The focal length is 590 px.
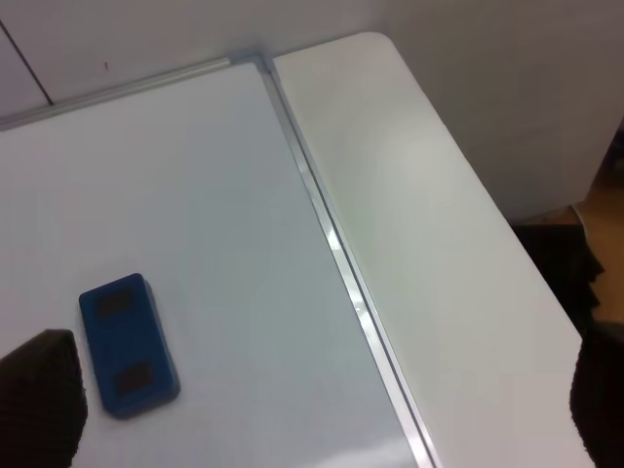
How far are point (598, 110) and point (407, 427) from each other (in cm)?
83.3

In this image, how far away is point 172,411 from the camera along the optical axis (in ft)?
1.510

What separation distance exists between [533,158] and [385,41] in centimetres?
51.9

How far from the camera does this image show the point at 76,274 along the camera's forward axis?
52.6 cm

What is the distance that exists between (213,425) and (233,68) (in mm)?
421

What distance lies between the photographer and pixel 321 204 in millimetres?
568

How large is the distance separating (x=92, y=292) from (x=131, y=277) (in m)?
0.034

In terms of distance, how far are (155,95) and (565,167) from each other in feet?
2.806

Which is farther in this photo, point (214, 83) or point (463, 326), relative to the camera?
point (214, 83)

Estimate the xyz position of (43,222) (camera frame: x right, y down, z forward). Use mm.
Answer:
(-254, -11, 561)

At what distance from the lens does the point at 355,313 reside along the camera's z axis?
19.87 inches

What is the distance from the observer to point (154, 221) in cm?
55.7

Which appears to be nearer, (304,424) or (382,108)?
(304,424)

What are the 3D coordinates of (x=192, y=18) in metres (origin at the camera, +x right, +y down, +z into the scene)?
(-0.133, -0.237, 0.655)

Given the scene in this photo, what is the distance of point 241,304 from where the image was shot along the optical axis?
1.661 feet

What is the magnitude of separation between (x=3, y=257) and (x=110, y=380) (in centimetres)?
16.9

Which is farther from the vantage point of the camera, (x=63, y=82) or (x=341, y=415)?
(x=63, y=82)

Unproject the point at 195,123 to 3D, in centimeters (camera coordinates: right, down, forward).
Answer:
(-12.8, -12.1, 64.4)

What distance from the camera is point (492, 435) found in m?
0.444

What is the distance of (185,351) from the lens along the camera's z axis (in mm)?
488

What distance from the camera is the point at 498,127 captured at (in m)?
1.009
